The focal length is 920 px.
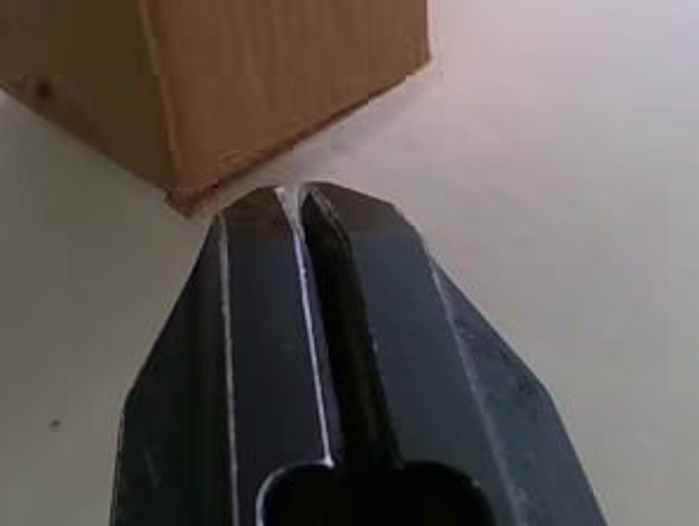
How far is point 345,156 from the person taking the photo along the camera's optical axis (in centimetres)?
21.3

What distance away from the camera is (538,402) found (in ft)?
0.232

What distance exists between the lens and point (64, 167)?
0.217 meters

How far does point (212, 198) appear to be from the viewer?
0.207 metres

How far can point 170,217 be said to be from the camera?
8.16 inches

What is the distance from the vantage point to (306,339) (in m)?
0.069

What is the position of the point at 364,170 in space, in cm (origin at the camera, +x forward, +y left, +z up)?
(21.0, -0.3, 2.1)

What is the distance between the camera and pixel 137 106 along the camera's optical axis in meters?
0.172

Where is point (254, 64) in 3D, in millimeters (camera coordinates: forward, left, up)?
(173, 18, 38)

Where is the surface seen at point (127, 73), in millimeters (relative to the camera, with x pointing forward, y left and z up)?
(167, 42, 35)

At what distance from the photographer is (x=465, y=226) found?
0.199 meters

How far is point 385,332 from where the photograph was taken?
6.9 cm
